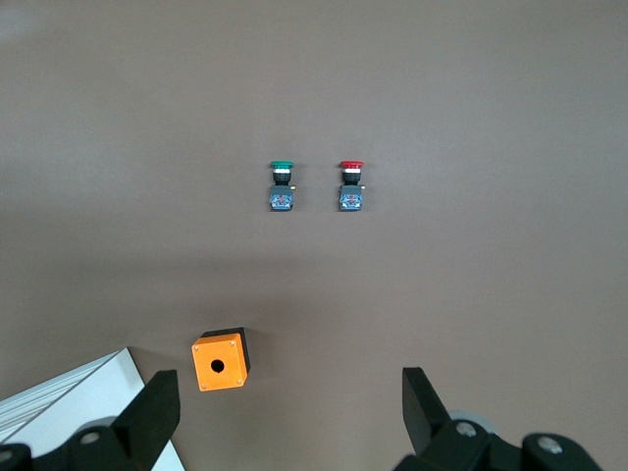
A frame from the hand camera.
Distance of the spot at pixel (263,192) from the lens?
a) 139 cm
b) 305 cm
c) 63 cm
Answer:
c)
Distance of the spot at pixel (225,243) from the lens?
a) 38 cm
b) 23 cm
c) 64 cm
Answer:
c)
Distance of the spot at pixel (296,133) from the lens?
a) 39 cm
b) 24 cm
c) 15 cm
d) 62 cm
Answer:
d)
